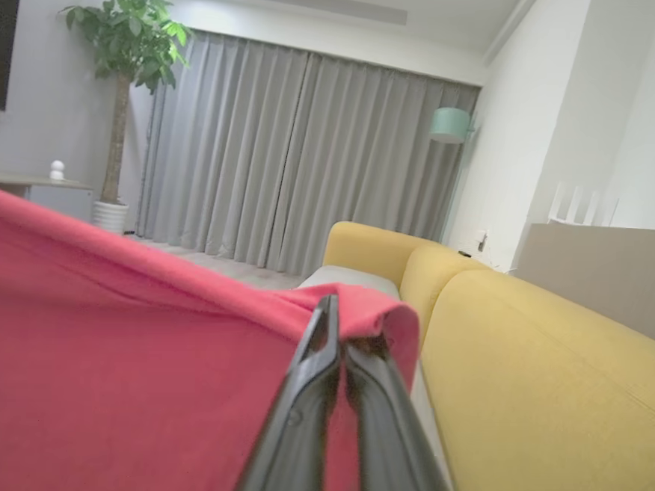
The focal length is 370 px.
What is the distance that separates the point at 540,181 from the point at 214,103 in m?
3.048

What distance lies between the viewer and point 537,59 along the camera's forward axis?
1.933 meters

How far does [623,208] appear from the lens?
4.302 ft

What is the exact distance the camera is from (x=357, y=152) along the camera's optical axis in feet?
11.442

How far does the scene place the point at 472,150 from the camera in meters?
2.985

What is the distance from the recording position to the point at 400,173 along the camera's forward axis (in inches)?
136.22

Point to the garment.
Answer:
[48, 336]

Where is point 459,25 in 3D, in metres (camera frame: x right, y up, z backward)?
(1.035, 1.725, -2.969)

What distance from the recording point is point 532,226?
4.860 feet

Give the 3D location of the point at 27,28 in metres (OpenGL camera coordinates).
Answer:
(-1.857, 1.348, -2.361)

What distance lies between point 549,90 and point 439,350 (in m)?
1.292

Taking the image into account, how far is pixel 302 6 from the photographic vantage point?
10.863 feet

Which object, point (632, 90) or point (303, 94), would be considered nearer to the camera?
point (632, 90)

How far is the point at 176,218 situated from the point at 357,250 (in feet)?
6.606

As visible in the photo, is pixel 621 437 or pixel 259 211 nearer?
pixel 621 437

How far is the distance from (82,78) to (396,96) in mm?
2506

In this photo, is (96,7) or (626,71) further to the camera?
(96,7)

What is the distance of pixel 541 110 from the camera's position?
167.3cm
